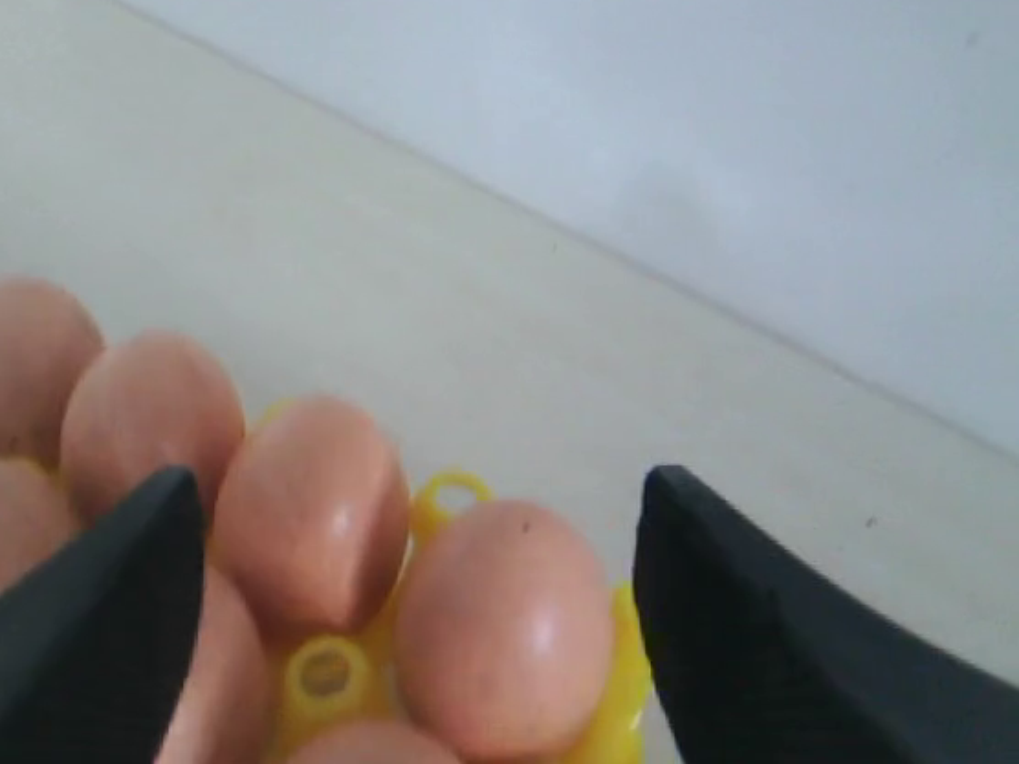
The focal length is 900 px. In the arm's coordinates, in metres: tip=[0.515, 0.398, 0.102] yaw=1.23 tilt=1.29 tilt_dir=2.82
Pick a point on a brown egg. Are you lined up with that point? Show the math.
Brown egg: at (503, 616)
Spot straight below the gripper: (440, 755)
Gap right in the image ≈ 0.012 m
Gap up in the image ≈ 0.018 m
Image right, in the arm's axes = (cos(yaw), sin(yaw)) = (cos(1.23), sin(1.23)) = (0.334, 0.942)
Image up, in the arm's axes = (-sin(yaw), cos(yaw)) = (-0.942, 0.334)
Move = gap right * image right + gap up * image up = 0.012 * (0.334, 0.942) + 0.018 * (-0.942, 0.334) = (-0.013, 0.017) m
Target = tip + move = (0.515, 0.398) + (-0.013, 0.017) = (0.502, 0.415) m
Length of the move = sqrt((-0.013)^2 + 0.017^2) = 0.021 m
Lined up (within 0.02 m)? 0.021 >= 0.02, so no
